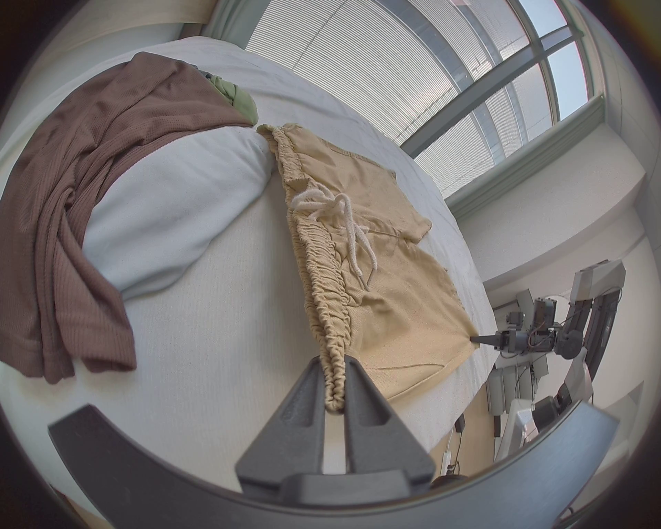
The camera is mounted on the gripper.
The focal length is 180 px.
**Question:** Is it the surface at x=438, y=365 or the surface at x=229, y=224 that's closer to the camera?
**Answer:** The surface at x=229, y=224.

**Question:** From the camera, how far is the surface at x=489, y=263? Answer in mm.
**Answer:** 1402 millimeters.

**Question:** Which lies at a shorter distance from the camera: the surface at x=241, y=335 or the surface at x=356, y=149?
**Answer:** The surface at x=241, y=335.

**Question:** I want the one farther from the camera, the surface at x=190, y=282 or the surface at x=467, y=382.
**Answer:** The surface at x=467, y=382.

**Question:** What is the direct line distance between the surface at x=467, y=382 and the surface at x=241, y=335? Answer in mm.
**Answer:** 498 millimeters.

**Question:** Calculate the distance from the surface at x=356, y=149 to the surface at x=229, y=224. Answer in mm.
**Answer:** 456 millimeters.

